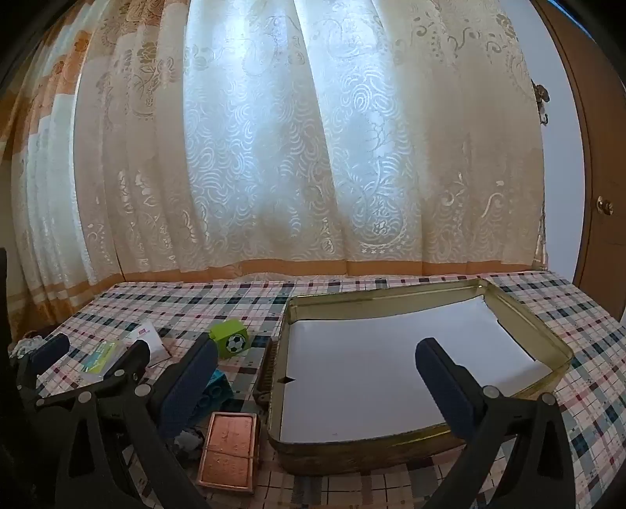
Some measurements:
The difference in camera distance, the surface at (162, 229) minus the surface at (375, 160), is 9 centimetres.
The z-distance from the camera to the surface at (354, 173) is 38 centimetres.
Comparing the surface at (144, 203) with the surface at (457, 101), the object at greater depth is the surface at (144, 203).
Seen from the camera, the surface at (254, 267) lies at a depth of 48 centimetres.
In this image, the depth of the surface at (342, 237) is roughly 43 centimetres.
The actual distance between the surface at (162, 229) and the surface at (254, 267) is close to 24 centimetres.
